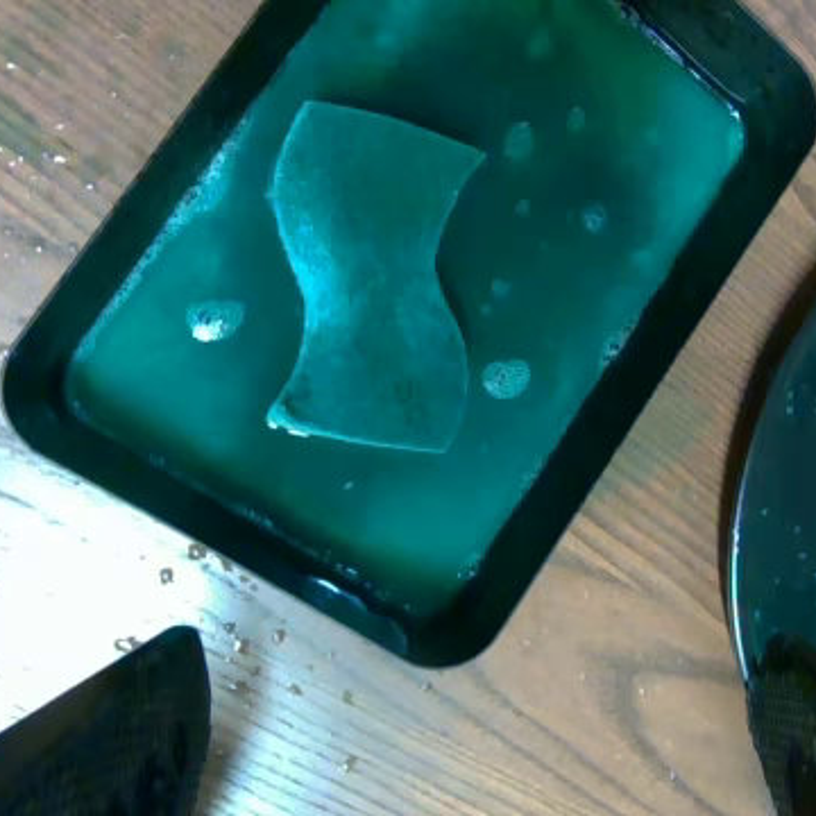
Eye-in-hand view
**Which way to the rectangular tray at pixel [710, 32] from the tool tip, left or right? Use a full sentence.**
To bring the tool in line with the rectangular tray, nudge it right.

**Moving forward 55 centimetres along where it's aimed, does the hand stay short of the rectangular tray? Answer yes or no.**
No

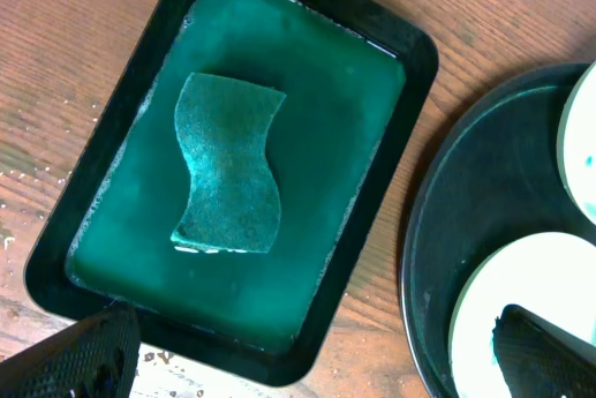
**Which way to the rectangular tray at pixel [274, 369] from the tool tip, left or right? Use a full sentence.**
To bring the tool in line with the rectangular tray, nudge it left.

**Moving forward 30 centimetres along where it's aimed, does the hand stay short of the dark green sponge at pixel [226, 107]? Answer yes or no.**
No

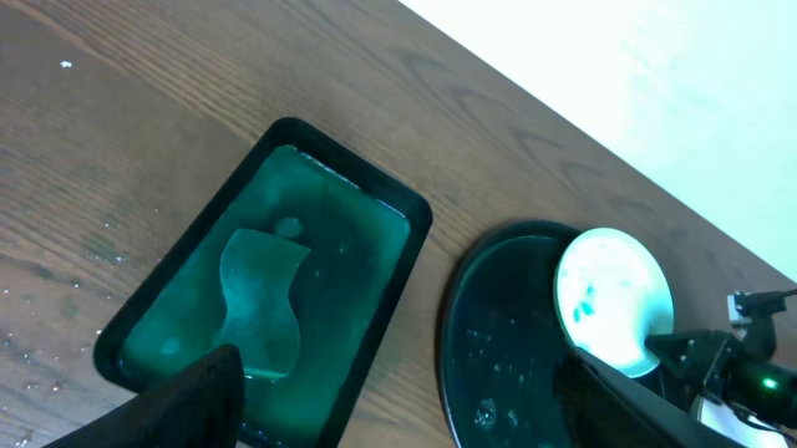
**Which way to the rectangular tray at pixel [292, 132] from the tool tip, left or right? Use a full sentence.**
To bring the tool in line with the rectangular tray, nudge it left.

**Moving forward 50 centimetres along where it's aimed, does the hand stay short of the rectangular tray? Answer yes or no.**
No

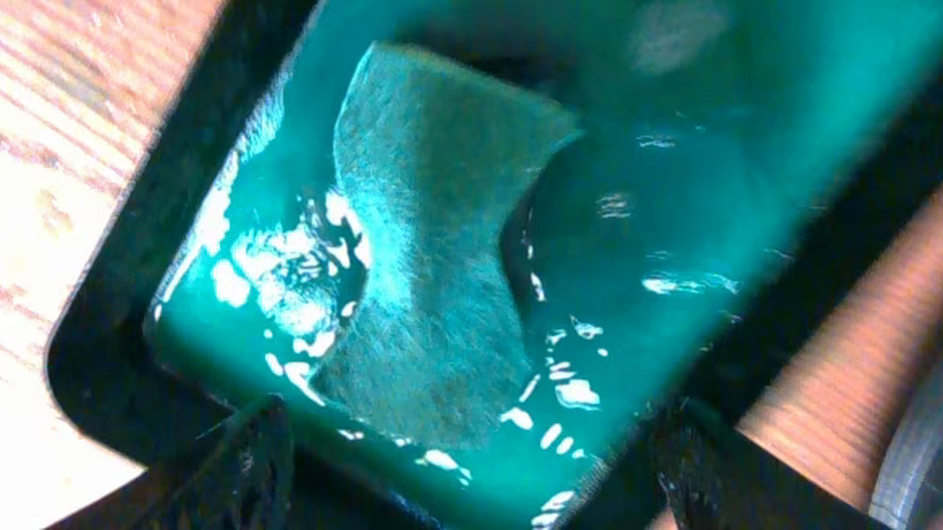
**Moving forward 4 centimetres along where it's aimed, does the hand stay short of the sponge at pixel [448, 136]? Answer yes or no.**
Yes

